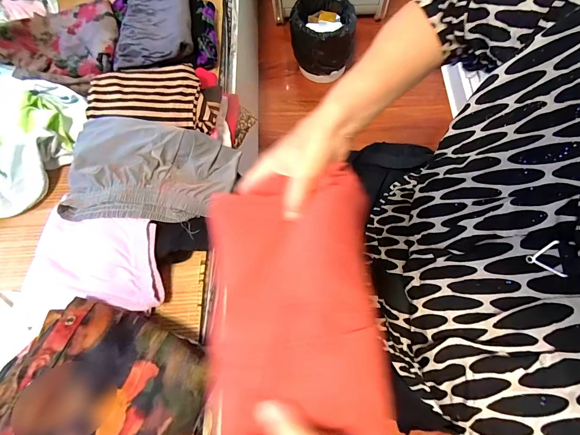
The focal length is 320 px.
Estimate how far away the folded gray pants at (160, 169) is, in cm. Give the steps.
Edges: (69, 168), (238, 170)
Real span ≈ 31.5 cm
Apparent span = √((238 − 69)² + (170 − 168)²) = 169 px
Distance = focal length × real span / apparent span = 320 × 31.5 / 169 = 59.6 cm
